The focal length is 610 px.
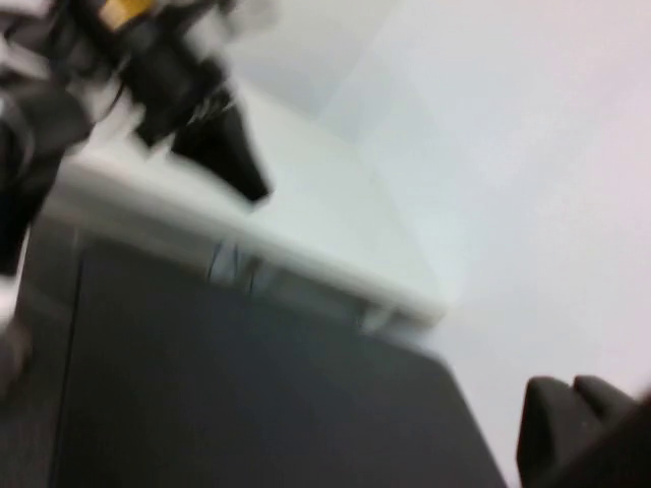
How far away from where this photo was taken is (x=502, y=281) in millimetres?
887

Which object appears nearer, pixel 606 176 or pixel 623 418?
pixel 623 418

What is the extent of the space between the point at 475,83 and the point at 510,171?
21.4cm

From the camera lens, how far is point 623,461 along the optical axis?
0.084 meters

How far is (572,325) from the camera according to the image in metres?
0.775

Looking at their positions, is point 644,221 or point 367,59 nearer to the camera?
point 644,221

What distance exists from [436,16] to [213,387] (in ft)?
3.033

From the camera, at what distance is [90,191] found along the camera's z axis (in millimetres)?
759

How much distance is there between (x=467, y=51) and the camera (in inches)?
43.92

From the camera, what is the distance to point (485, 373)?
865 mm

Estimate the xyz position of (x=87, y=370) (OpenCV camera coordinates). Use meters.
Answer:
(-0.204, 0.106, 0.549)

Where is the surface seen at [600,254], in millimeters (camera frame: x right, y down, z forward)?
(353, 4, 772)

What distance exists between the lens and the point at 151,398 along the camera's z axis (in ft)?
1.849

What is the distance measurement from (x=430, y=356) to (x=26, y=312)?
22.64 inches

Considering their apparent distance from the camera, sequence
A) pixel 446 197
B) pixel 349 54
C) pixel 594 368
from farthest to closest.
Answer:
pixel 349 54 → pixel 446 197 → pixel 594 368

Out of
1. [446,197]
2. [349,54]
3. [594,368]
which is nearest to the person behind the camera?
[594,368]

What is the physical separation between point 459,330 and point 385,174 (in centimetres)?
39.7

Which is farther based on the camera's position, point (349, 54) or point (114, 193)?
point (349, 54)

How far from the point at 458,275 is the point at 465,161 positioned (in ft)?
0.661

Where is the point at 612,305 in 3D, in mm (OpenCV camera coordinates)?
(352, 65, 740)

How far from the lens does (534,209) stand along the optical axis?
87.7 cm

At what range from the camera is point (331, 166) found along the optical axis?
1.188m

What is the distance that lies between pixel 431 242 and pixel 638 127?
355 mm
